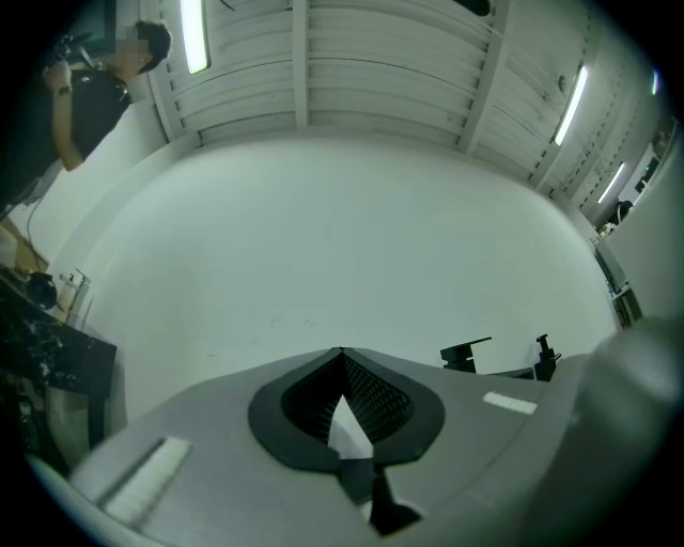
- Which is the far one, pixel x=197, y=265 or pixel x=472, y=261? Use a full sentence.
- As for pixel x=197, y=265 and pixel x=472, y=261, the farther away is pixel x=472, y=261.
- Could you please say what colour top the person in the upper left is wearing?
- Black or very dark
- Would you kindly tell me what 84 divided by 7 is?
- 84 divided by 7 is 12.
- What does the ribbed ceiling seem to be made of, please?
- Painted metal panels
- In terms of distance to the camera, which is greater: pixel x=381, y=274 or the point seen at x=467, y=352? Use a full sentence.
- Of pixel x=381, y=274 and the point seen at x=467, y=352, the one sitting further away is pixel x=381, y=274.
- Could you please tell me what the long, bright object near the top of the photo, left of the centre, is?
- It is a ceiling light.
